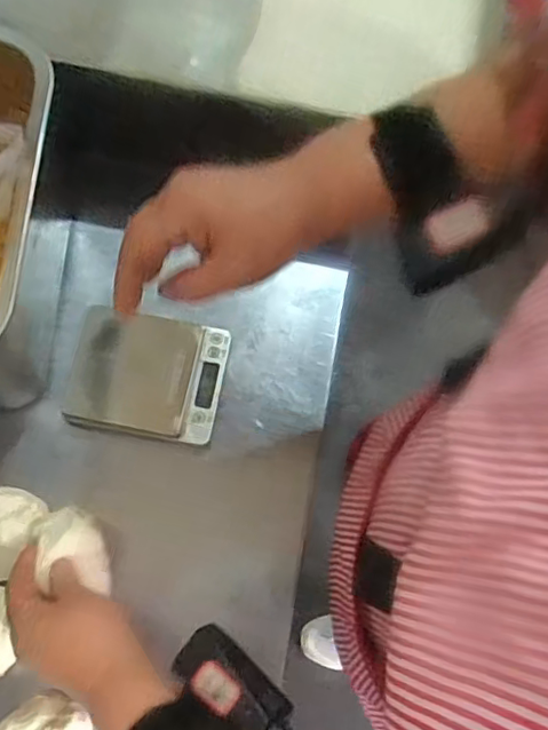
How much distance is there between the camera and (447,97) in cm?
37.6

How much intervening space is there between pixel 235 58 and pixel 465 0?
0.213 m

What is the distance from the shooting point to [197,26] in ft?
2.025

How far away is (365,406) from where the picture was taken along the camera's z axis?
4.722 feet

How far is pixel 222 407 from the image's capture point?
21.97 inches

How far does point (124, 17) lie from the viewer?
1.986 feet

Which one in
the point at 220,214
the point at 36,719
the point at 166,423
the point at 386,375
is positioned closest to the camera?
the point at 220,214

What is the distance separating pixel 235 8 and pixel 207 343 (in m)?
0.296

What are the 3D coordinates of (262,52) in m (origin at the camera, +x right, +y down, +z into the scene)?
(-0.011, -0.266, 0.627)

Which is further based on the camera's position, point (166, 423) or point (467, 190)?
point (166, 423)

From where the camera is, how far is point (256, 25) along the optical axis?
0.629 m

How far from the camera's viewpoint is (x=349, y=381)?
143.6 centimetres

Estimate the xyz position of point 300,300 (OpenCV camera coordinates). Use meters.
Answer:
(0.023, -0.054, 0.605)

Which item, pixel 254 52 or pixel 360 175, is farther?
pixel 254 52

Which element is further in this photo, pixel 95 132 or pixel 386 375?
pixel 386 375

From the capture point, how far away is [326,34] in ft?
2.077

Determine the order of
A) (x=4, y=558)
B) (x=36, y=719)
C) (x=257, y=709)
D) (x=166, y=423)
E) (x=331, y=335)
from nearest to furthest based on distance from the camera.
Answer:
(x=257, y=709)
(x=36, y=719)
(x=4, y=558)
(x=166, y=423)
(x=331, y=335)

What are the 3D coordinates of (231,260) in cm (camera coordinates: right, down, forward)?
(-2.4, -5.6, 38.0)

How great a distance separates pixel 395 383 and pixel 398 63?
2.918 feet

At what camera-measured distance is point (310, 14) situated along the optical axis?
63.6cm

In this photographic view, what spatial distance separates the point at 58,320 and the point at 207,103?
21.8 centimetres

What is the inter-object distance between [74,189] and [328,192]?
0.379 meters

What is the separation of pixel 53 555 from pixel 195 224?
25.5cm
